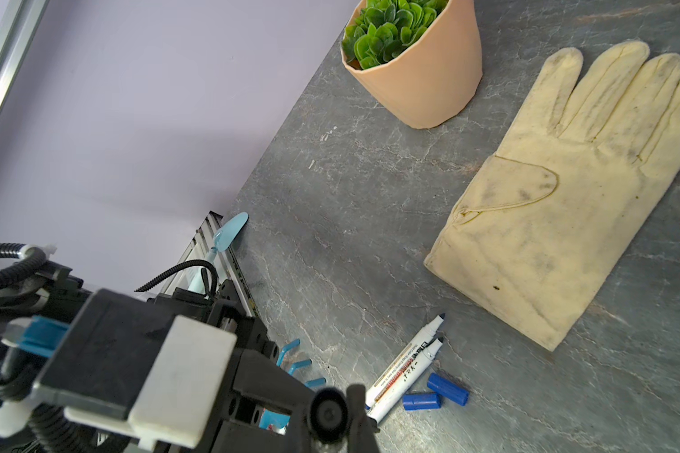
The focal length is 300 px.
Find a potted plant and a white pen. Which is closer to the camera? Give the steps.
Potted plant: pixel (411, 45), depth ≈ 27.3 cm
White pen: pixel (426, 333), depth ≈ 30.1 cm
Compare the depths: 27.3 < 30.1
Closer to the camera: potted plant
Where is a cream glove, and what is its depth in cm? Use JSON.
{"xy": [551, 209], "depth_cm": 26.8}
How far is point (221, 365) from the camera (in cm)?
9.5
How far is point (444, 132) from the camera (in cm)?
36.9
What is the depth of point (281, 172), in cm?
57.7
